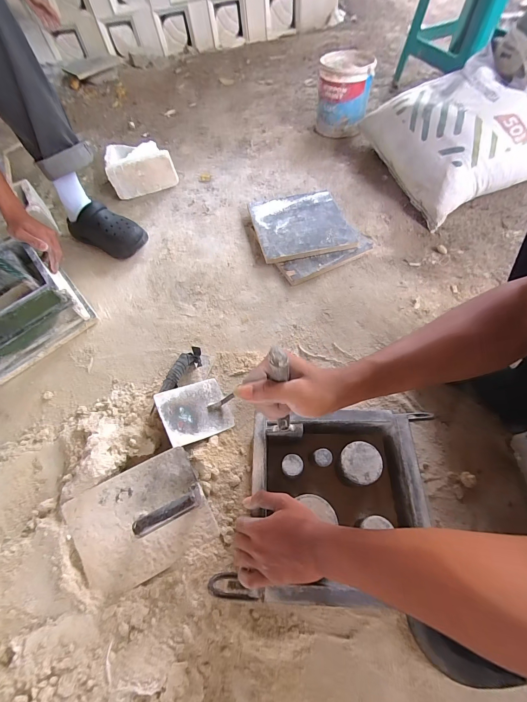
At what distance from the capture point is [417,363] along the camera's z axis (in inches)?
12.56

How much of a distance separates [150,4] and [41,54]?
567 mm

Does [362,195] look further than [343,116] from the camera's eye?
No

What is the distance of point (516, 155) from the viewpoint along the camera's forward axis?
2.426ft

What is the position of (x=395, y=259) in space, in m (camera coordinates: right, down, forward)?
(0.348, -0.242, 0.783)

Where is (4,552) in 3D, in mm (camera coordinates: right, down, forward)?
(-403, 314, 461)

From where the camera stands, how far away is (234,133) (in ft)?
3.628

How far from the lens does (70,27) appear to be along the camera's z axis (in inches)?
51.56

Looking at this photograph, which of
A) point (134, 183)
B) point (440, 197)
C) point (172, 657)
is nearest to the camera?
point (172, 657)

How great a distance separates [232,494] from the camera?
20.82 inches

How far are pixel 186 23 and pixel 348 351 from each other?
176.3 centimetres

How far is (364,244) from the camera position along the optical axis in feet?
2.584

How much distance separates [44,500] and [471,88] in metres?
1.312

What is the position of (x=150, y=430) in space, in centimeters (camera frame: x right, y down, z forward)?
(-21.2, 14.9, 55.3)

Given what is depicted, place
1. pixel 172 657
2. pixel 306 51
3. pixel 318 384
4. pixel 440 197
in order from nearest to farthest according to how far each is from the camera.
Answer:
pixel 318 384 < pixel 172 657 < pixel 440 197 < pixel 306 51

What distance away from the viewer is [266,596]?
1.212 ft

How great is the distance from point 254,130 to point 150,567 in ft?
4.433

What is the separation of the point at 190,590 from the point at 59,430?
389mm

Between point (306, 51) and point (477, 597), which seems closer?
point (477, 597)

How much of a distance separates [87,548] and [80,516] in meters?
0.051

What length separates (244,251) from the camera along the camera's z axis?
0.808m

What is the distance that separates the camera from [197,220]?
870 mm

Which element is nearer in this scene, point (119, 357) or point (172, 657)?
point (172, 657)
